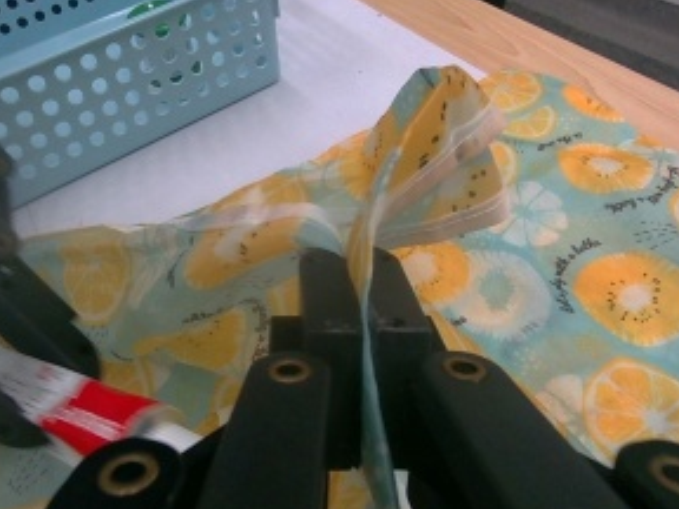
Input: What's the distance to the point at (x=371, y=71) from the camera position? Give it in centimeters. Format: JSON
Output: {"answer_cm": 36.3}
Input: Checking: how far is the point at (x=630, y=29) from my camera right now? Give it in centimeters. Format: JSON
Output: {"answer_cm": 148.4}
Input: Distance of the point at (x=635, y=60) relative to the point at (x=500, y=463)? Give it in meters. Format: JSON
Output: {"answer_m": 1.630}
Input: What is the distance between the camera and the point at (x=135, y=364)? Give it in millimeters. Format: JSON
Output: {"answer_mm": 225}
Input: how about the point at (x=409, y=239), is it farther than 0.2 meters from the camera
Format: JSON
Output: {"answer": false}
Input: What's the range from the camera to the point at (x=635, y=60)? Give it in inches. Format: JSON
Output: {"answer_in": 55.2}
